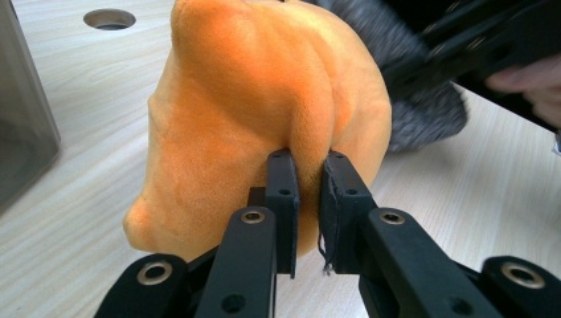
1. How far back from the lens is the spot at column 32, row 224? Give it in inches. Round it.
About 6 inches.
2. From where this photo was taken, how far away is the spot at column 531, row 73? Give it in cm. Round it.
Roughly 15 centimetres.
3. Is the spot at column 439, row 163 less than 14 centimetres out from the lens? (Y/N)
N
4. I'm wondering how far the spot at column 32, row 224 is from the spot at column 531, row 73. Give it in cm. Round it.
approx 28 centimetres
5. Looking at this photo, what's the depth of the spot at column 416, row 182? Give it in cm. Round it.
Its depth is about 24 centimetres.
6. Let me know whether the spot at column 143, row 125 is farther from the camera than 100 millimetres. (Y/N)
Y
